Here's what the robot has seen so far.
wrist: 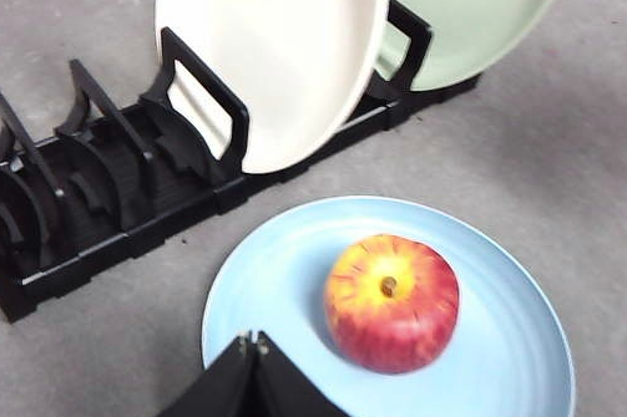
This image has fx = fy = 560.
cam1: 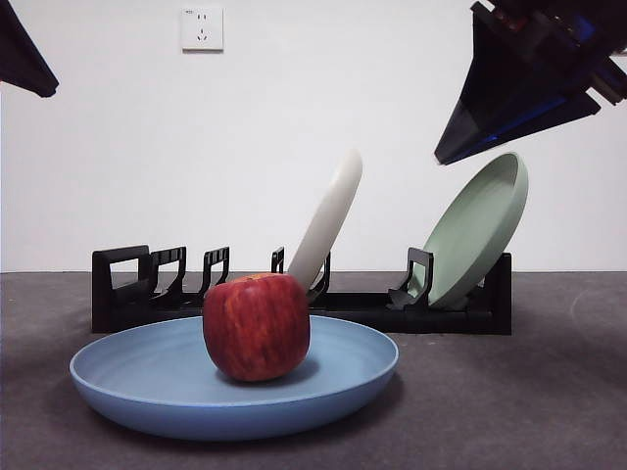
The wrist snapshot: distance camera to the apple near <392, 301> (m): 0.29
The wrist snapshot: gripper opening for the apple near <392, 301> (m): 0.07
